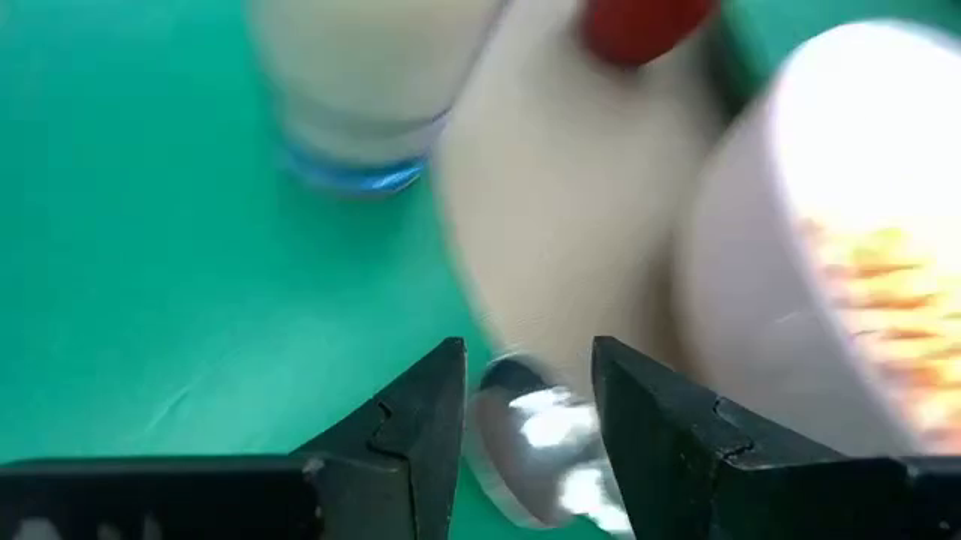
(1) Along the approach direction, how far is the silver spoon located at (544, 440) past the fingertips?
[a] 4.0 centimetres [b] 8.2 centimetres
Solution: [a]
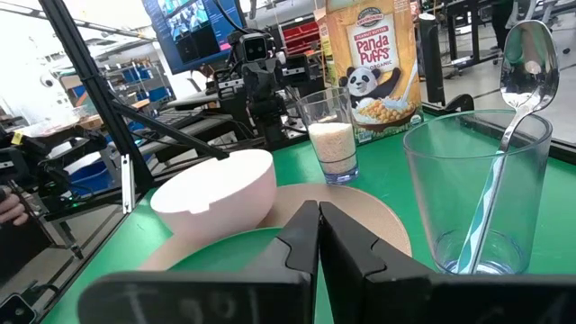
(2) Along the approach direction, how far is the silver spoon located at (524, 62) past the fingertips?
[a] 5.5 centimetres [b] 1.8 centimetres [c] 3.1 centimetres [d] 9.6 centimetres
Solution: [d]
